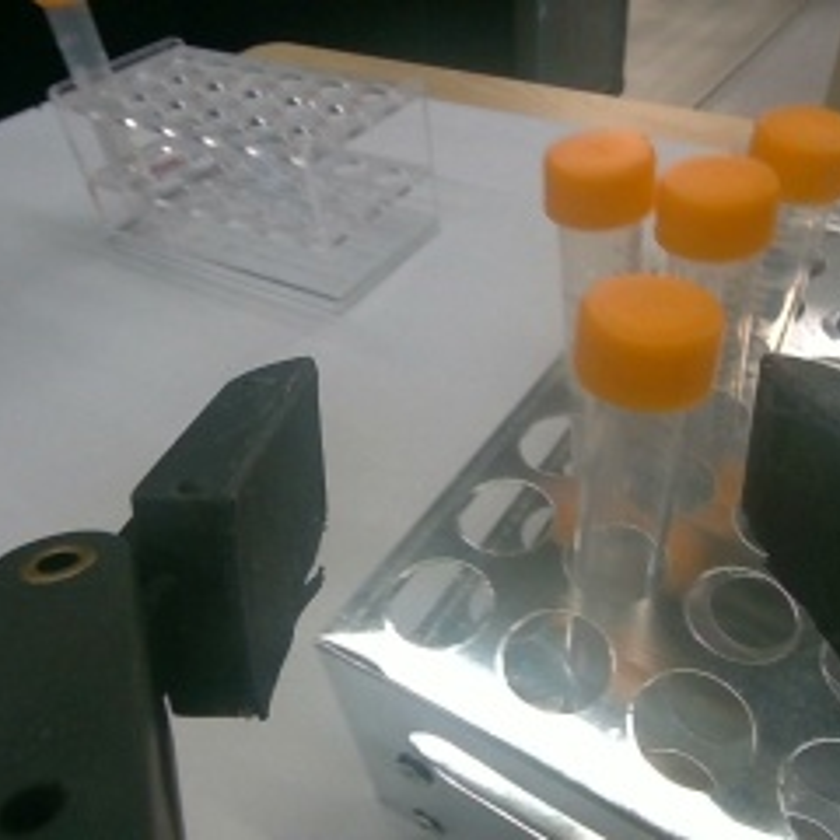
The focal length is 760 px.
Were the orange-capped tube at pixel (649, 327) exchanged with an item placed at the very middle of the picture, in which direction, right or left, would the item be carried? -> right
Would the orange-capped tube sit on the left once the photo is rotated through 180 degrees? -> yes
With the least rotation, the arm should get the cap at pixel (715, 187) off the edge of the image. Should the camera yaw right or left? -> left
